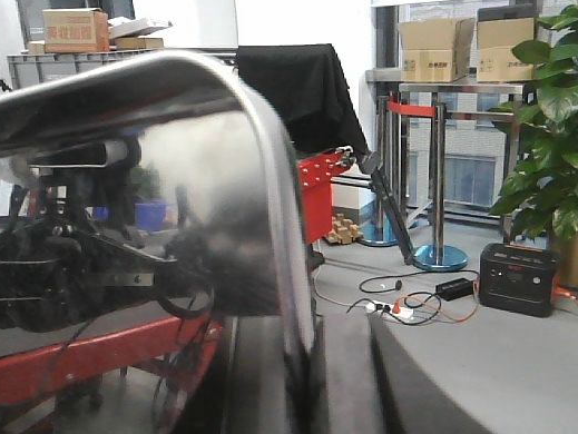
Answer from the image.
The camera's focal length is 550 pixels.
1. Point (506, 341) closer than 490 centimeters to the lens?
yes
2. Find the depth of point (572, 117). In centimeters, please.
202.9 centimeters from the camera.
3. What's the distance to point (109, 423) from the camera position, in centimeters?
About 18.7 centimeters from the camera.
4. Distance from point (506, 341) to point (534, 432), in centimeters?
I get 46.2 centimeters.
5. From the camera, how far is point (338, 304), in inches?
Around 92.8 inches.
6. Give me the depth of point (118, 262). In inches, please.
Roughly 7.0 inches.
